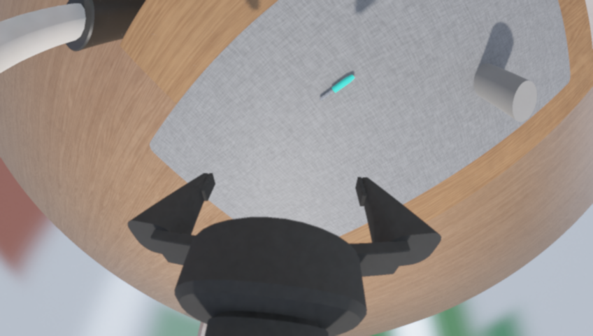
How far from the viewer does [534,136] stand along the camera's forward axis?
0.765 feet

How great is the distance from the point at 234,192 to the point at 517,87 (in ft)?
1.272

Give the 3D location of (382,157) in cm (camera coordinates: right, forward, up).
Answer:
(11.4, 27.8, 1.4)

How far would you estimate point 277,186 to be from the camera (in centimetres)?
31.3

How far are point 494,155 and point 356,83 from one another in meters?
0.271

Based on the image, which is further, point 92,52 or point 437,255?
point 437,255

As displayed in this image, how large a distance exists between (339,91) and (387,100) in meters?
0.058

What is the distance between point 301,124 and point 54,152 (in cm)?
239.3

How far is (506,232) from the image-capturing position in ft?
4.969

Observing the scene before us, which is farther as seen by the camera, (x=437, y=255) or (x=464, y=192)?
(x=437, y=255)

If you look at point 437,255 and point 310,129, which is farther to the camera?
point 437,255

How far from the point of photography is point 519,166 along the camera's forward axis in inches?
41.51

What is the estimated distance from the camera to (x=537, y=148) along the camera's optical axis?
951 mm

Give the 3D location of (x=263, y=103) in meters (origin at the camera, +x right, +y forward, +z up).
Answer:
(-0.038, 0.244, 0.073)

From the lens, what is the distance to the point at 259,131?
264 millimetres

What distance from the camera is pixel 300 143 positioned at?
0.272m

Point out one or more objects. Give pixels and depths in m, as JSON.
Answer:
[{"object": "plug", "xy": [338, 86], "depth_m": 0.222}]

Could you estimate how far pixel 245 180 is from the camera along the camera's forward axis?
309mm
